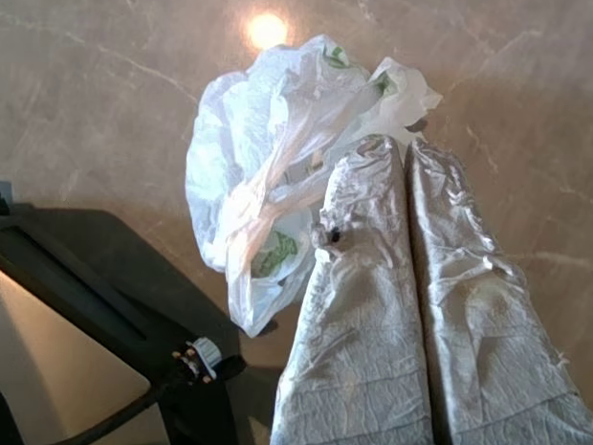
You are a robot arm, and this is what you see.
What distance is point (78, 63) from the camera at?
24.8 in
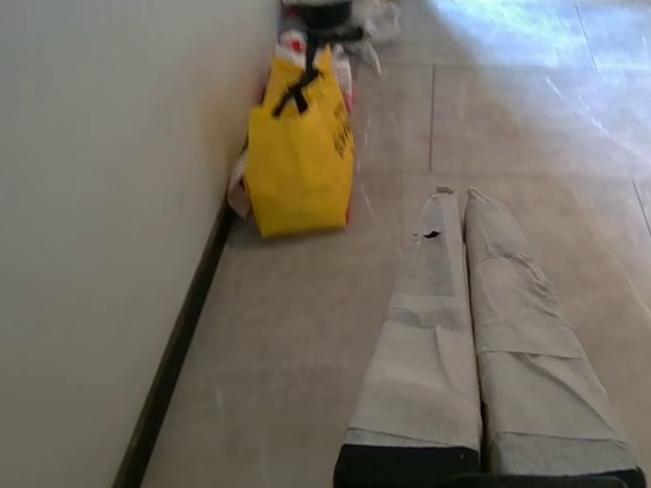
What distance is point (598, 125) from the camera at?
46.2 in
